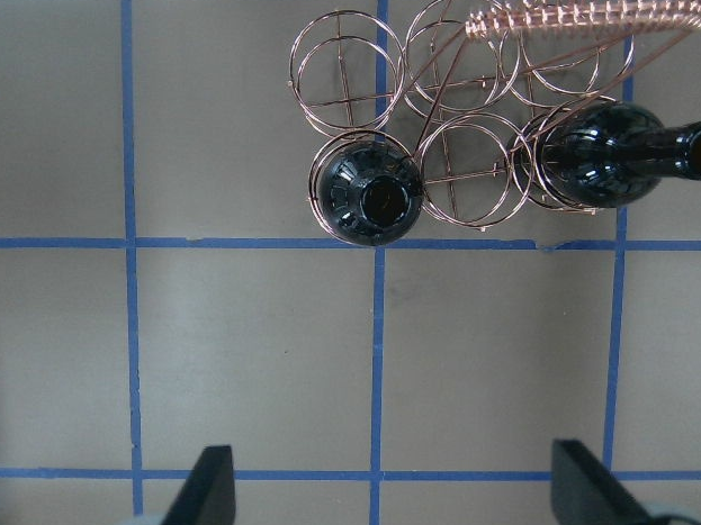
Query: The spot at (x=442, y=255) is less than 1000 mm from camera, true?
Result: yes
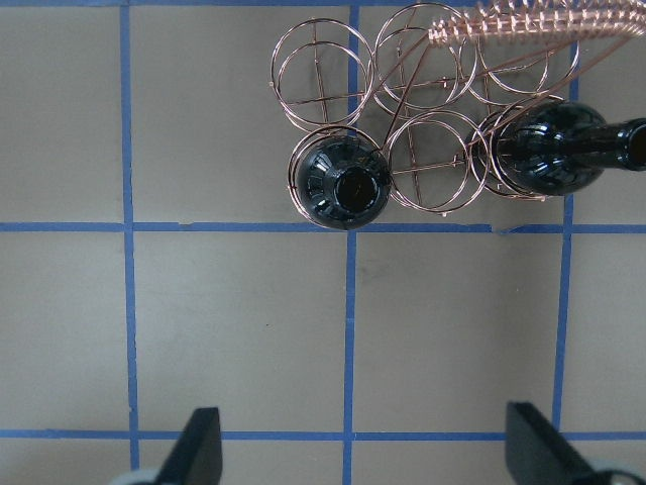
Query: The spot at (x=299, y=372) is less than 1000 mm from camera, true?
Result: yes
